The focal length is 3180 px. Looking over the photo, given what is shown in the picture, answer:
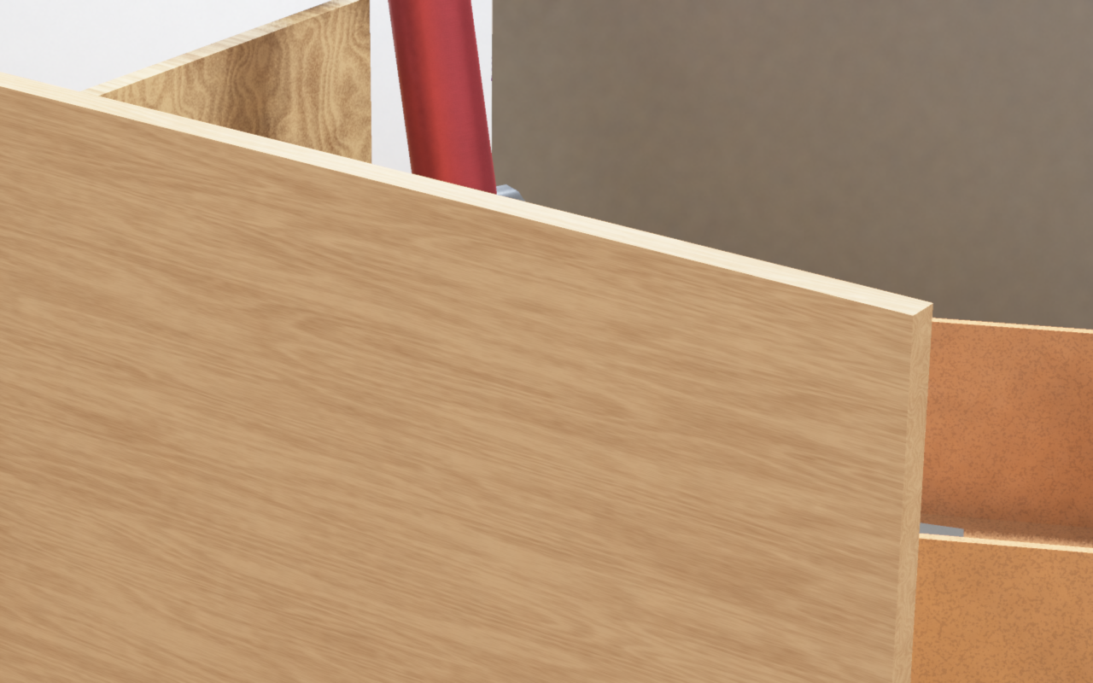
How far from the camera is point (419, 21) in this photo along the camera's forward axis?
2638 mm

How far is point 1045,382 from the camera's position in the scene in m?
2.50

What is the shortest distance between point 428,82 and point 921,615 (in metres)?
0.72

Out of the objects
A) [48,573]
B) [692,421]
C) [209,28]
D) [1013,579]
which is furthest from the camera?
[209,28]

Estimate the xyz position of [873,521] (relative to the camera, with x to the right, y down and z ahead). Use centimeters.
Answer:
(16.3, 8.9, 158.2)

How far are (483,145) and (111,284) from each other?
0.86 m

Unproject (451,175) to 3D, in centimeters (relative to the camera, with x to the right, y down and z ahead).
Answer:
(-8.0, -13.9, 265.9)

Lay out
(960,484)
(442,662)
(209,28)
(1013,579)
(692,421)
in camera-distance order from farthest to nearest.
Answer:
1. (209,28)
2. (960,484)
3. (1013,579)
4. (442,662)
5. (692,421)

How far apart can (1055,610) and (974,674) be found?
7.4 centimetres

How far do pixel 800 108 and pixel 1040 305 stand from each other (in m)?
0.28

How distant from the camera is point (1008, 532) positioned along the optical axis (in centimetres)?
253.4

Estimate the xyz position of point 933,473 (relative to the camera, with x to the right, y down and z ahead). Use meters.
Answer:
(0.310, 0.106, 2.550)

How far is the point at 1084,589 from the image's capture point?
7.000 feet

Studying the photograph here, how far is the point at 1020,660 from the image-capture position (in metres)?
2.16

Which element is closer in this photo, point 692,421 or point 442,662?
point 692,421

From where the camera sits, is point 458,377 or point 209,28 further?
point 209,28

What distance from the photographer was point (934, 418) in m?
2.53

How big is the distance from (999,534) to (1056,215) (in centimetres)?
35.5

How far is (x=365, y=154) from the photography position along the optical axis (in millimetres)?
2898

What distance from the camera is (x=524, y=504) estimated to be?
1.71 m

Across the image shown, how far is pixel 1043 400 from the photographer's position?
251.0cm

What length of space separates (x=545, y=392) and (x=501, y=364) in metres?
0.03

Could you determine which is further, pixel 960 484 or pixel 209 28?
pixel 209 28
